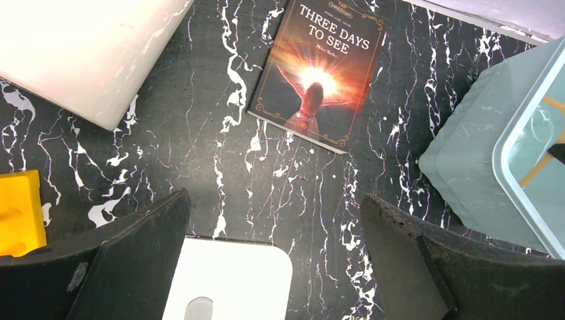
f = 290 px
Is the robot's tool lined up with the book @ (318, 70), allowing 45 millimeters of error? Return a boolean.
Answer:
False
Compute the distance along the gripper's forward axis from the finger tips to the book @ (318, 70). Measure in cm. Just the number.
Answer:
26
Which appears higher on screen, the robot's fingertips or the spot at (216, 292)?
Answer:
The robot's fingertips
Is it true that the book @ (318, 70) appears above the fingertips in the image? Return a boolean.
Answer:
True
